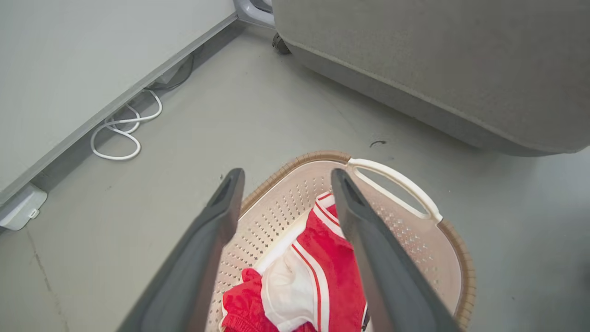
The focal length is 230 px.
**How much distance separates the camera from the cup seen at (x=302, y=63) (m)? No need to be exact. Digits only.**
No cup in view

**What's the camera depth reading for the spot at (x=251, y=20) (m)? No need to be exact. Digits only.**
0.64

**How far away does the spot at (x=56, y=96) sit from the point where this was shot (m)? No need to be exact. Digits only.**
0.41

